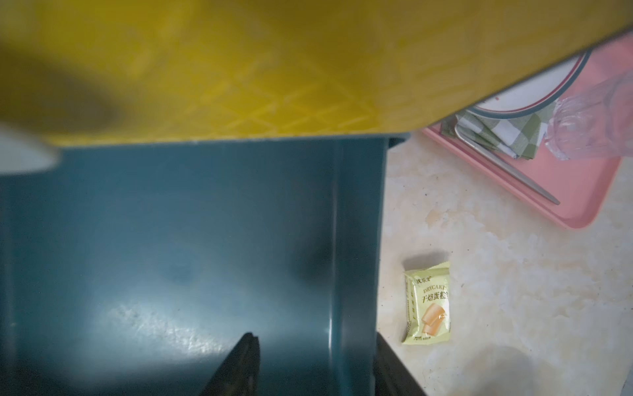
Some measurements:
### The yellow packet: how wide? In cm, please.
4.3 cm

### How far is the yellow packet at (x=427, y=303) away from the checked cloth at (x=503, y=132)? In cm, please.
17.6 cm

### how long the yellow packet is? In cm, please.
7.7 cm

